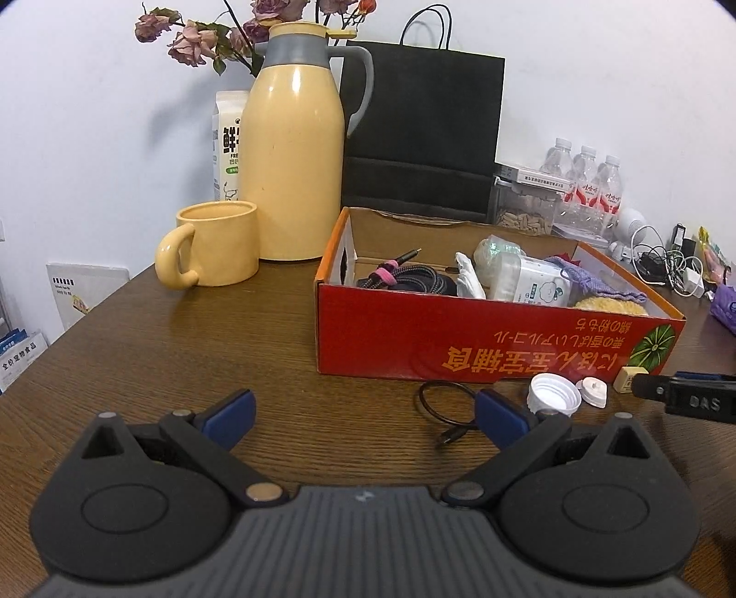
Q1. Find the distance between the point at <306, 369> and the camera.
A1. The z-distance from the camera to the point at <306, 369> is 24.5 cm.

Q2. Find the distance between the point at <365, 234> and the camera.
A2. The z-distance from the camera to the point at <365, 234> is 41.7 cm.

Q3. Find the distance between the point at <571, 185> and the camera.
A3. The z-distance from the camera to the point at <571, 185> is 53.7 cm.

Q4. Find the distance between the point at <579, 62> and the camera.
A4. The z-distance from the camera to the point at <579, 62> is 45.4 cm.

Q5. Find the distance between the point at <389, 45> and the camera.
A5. The z-distance from the camera to the point at <389, 45> is 42.3 cm.

